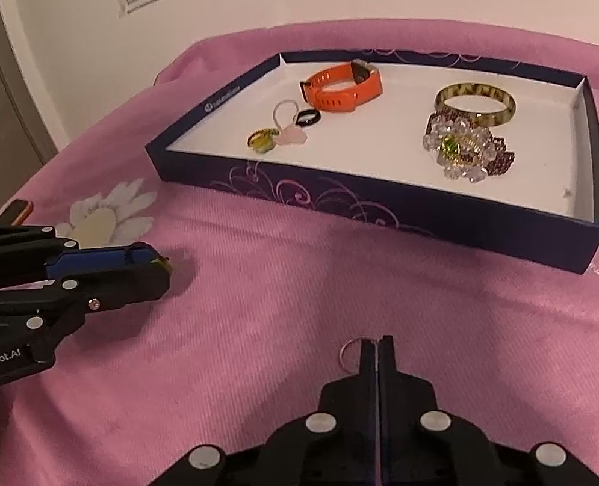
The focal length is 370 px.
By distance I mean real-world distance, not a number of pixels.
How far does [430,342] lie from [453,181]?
0.342 feet

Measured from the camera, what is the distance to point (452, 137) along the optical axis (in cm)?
20.2

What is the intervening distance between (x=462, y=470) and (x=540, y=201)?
16.8 centimetres

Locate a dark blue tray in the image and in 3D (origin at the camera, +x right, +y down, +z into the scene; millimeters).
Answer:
(370,204), at (35, -19, 180)

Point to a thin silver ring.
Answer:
(353, 354)

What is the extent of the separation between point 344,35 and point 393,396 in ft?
1.34

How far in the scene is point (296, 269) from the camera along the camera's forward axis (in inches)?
7.18

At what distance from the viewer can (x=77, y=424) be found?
0.486ft

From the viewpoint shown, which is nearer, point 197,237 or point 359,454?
point 359,454

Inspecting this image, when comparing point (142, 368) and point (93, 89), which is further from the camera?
point (93, 89)

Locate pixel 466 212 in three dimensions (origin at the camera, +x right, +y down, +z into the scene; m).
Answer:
(0.072, -0.014, 0.148)

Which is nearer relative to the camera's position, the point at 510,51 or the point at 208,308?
the point at 208,308

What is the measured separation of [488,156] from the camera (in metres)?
0.19

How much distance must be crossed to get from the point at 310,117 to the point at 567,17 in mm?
276

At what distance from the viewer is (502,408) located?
108 mm

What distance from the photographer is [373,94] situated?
0.930ft

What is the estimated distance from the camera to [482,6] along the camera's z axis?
289 millimetres

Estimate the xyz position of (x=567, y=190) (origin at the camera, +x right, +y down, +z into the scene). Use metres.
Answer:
(0.152, -0.032, 0.170)

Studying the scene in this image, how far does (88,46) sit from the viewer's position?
0.72 meters
